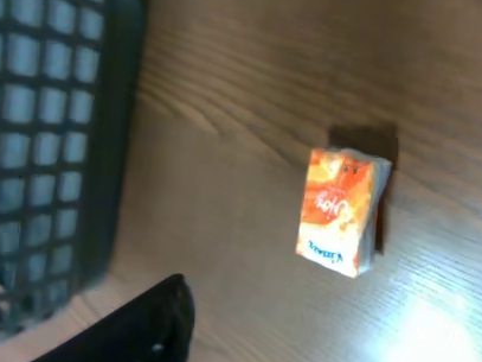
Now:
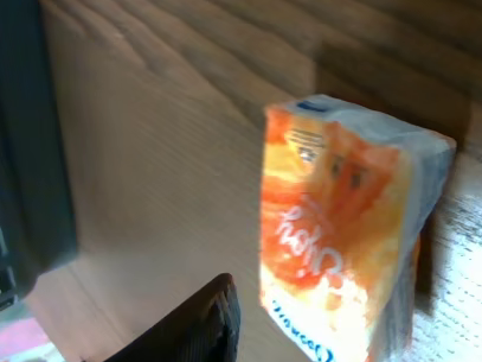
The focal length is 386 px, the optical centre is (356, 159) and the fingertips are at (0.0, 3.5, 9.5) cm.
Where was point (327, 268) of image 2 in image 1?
[341, 209]
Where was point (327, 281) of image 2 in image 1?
[341, 217]
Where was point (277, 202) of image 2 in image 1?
[314, 190]
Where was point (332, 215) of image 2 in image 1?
[344, 187]
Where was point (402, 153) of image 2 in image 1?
[372, 161]
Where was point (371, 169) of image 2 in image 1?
[360, 167]
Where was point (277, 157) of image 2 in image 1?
[315, 170]
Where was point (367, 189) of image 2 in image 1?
[359, 175]
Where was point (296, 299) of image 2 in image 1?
[324, 231]
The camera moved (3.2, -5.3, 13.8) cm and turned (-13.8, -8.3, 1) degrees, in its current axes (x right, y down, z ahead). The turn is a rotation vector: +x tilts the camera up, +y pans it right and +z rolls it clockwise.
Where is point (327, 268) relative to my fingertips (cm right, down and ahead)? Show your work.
Same point in image 1: (341, 209)
Lens distortion: small
With the camera's turn undone = (341, 209) rotated by (13.8, 8.3, -1) degrees = (397, 115)
Disparity in y = 115 - 268 = -153 px
Pixels from centre = 115 - 159 = -44 px
Depth = (focal length · move down - pixels from centre · move ahead) / disparity = (386 · (-5.3) - (-44) · 13.8) / (-153) = (-2045.8 - (-607.2)) / (-153) = -1438.6 / (-153) = 9.4 cm
Right of the camera = (x - centre x) · depth / focal length = (327 - 356) · 9.4 / 386 = -0.7 cm
Down from the camera = (y - centre y) · depth / focal length = (268 - 159) · 9.4 / 386 = 2.7 cm
From the fingertips = (right, down, depth) - fingertips = (-0.7, 2.7, 9.4) - (0.0, 3.5, 9.5) = (-0.7, -0.8, -0.1) cm
Between the fingers? yes
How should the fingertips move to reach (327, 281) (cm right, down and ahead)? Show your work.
Same point in image 1: (341, 217)
Lens distortion: small
With the camera's turn undone = (341, 217) rotated by (13.8, 8.3, -1) degrees = (397, 123)
Disparity in y = 123 - 281 = -158 px
Pixels from centre = 123 - 159 = -36 px
Depth = (focal length · move down - pixels from centre · move ahead) / disparity = (386 · (-5.3) - (-36) · 13.8) / (-158) = (-2045.8 - (-496.8)) / (-158) = -1549 / (-158) = 9.8 cm
Right of the camera = (x - centre x) · depth / focal length = (327 - 356) · 9.8 / 386 = -0.7 cm
Down from the camera = (y - centre y) · depth / focal length = (281 - 159) · 9.8 / 386 = 3.1 cm
From the fingertips = (right, down, depth) - fingertips = (-0.7, 3.1, 9.8) - (0.0, 3.5, 9.5) = (-0.7, -0.4, 0.3) cm
Between the fingers? yes
